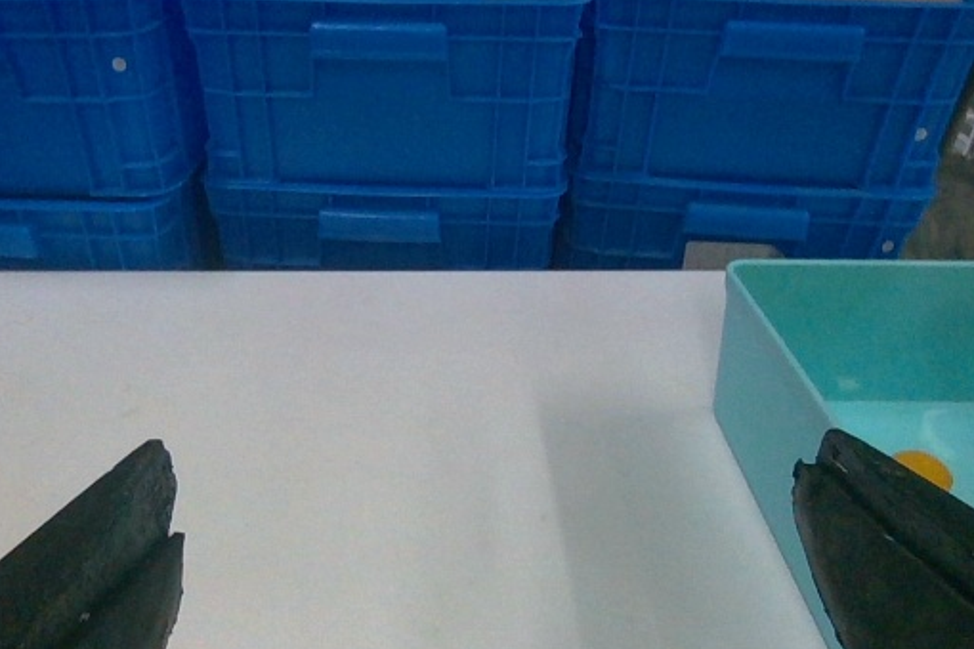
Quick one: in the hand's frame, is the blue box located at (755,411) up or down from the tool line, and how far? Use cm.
20.3 cm down
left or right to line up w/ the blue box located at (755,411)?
right
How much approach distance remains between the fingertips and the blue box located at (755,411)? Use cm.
24.4 cm
